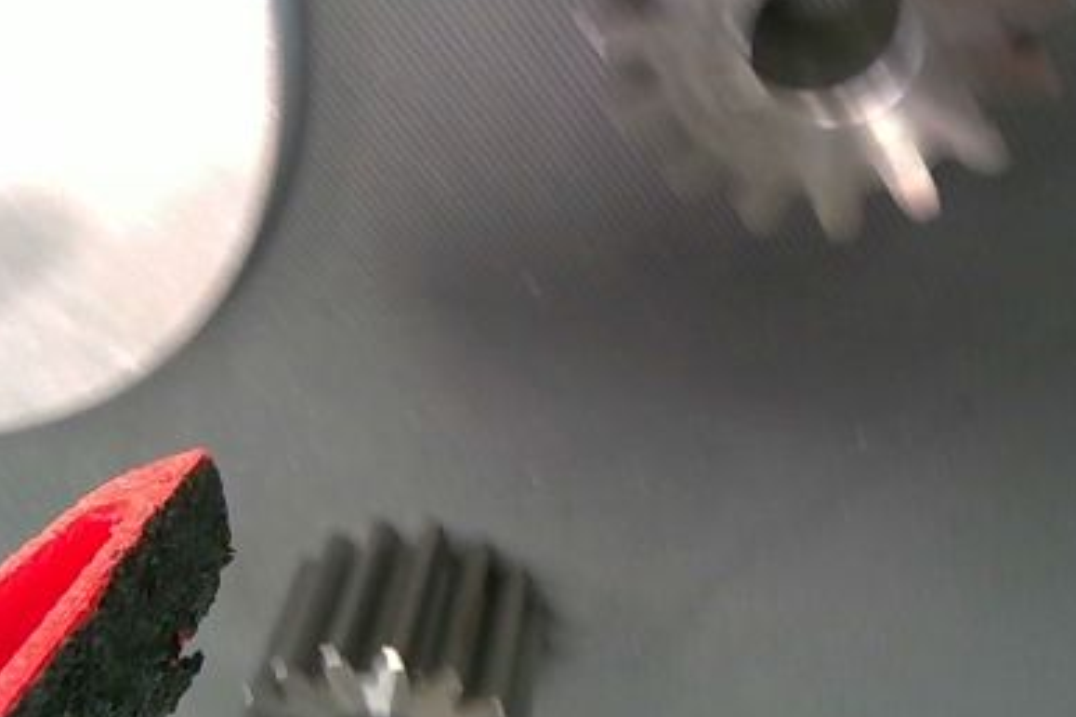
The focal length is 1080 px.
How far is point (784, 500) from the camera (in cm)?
16.0
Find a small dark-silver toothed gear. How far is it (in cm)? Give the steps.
Location: (394, 684)
Edge pixels: (274, 633), (529, 715)
Span in the image = sqrt((529 - 274)**2 + (715 - 633)**2) = 268 px
Actual span ~ 3.9 cm
Depth = focal length * actual span / span in the image = 1080 * 3.9 / 268 = 15.7 cm
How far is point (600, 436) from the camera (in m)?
0.154
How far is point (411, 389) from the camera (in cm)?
15.1
